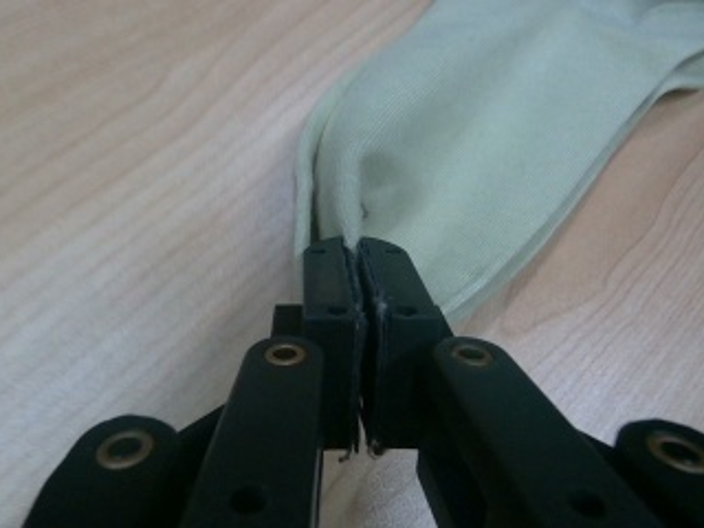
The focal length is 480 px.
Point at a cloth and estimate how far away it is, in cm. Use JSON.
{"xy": [463, 137], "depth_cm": 13.7}
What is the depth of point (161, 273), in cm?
12.9
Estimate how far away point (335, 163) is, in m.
0.12
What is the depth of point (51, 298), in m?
0.12
